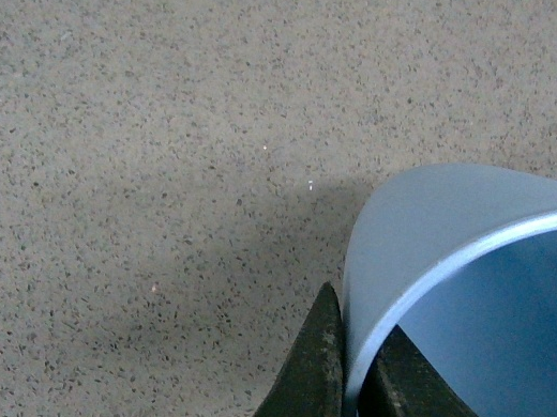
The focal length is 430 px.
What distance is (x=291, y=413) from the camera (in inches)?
2.42

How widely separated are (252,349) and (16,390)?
11.1cm

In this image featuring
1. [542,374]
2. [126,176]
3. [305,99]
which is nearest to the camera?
[542,374]

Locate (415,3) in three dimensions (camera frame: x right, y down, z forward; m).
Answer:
(0.093, -0.139, 0.289)

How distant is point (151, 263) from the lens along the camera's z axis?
22.4 cm

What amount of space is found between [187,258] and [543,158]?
0.734 ft

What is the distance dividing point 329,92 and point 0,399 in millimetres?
234

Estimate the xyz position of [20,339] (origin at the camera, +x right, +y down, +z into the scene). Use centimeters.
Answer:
(-12.4, 6.3, 20.9)

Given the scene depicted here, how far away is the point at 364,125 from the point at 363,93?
0.022 m

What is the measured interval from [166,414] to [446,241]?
0.594ft

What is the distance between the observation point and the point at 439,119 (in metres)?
0.262

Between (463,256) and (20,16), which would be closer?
(463,256)

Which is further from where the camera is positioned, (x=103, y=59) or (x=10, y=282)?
(x=103, y=59)

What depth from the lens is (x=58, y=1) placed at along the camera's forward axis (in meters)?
0.271

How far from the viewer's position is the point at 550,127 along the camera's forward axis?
0.267 meters

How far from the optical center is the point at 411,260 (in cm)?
7.4

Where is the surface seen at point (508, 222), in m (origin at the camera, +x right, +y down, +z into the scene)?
(0.036, 0.002, 0.065)

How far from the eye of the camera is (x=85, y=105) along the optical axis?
25.0 cm

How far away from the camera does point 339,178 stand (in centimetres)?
24.6

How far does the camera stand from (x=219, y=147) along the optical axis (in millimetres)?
247

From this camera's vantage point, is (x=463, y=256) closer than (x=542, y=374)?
Yes

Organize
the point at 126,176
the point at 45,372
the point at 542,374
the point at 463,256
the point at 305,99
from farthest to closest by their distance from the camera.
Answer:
the point at 305,99 > the point at 126,176 > the point at 45,372 > the point at 542,374 > the point at 463,256
